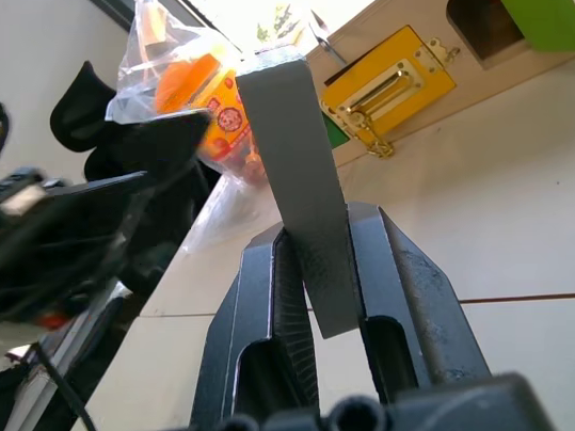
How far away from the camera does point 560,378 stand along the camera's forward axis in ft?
0.598

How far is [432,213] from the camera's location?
0.303 meters

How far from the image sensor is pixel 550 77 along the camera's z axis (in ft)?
0.988

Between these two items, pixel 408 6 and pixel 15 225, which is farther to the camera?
pixel 408 6

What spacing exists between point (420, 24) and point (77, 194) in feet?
0.846

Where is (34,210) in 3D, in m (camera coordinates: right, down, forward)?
(-0.099, -0.002, 0.164)

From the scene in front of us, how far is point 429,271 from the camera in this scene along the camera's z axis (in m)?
0.070

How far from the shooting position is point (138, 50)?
0.554 metres

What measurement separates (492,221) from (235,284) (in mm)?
229

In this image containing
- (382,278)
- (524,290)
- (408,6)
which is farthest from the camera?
(408,6)

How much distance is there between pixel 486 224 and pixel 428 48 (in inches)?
5.51

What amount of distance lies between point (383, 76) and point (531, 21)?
0.349 feet

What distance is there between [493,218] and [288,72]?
0.723 ft

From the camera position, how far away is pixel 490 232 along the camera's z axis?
0.844 feet

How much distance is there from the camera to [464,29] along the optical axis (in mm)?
293

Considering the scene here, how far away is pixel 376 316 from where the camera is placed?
2.50 inches

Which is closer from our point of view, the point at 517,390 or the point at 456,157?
the point at 517,390

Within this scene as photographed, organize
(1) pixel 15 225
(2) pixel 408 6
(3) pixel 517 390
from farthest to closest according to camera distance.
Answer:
(2) pixel 408 6, (1) pixel 15 225, (3) pixel 517 390

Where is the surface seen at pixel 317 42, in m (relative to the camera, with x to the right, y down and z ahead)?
(0.024, -0.137, 0.326)

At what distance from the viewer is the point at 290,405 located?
67 mm

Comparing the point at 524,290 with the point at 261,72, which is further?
the point at 524,290

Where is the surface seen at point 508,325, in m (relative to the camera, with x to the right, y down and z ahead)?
(0.114, 0.057, 0.212)
